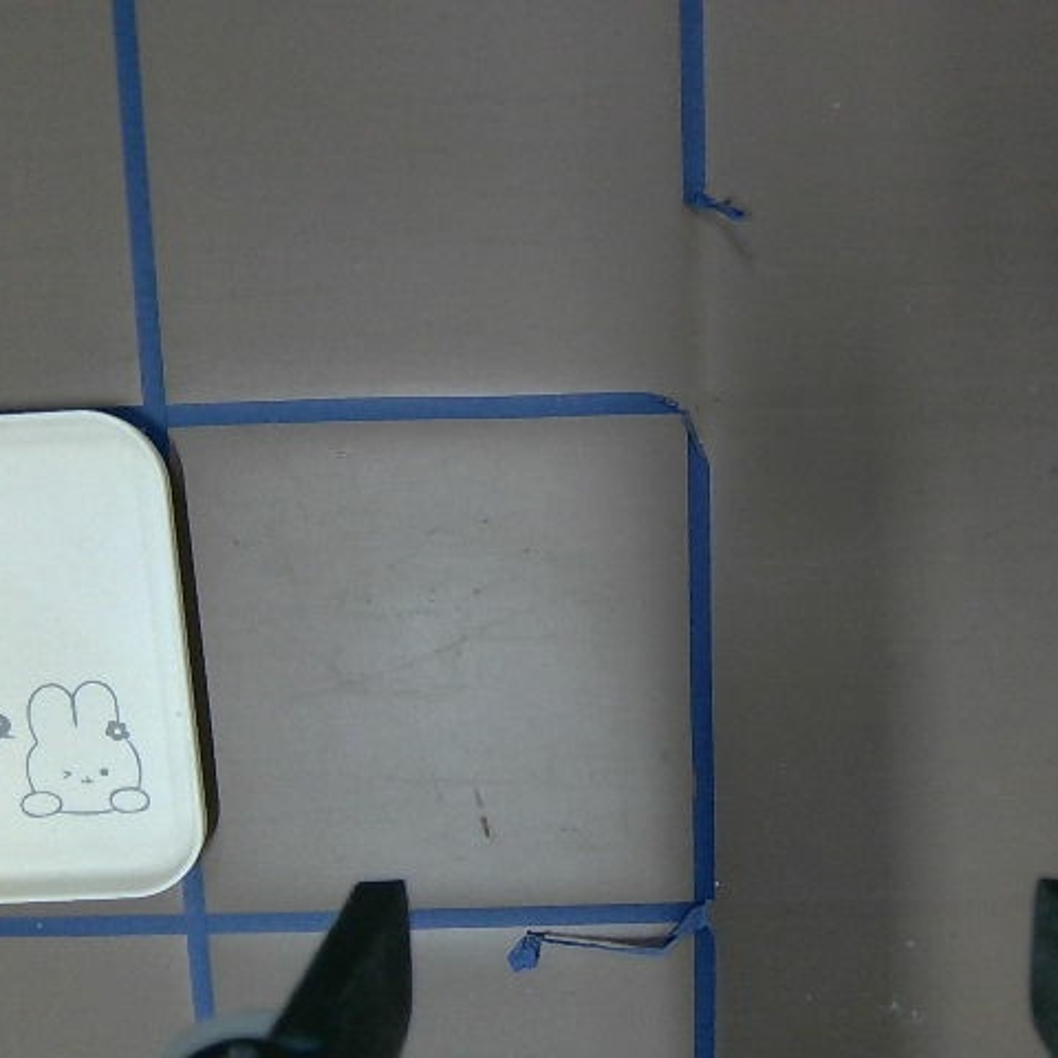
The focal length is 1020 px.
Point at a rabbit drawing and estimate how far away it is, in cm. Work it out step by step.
Location: (76, 750)
Edges: (79, 686), (85, 814)
Size in pixels = sqrt((85 - 79)^2 + (814 - 686)^2) = 128 px
Physical size: about 6.1 cm
Depth = focal length * physical size / size in pixels = 1020 * 6.1 / 128 = 48.6 cm
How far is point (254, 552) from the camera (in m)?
0.459
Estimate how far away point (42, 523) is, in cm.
45.6
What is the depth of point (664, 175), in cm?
44.0
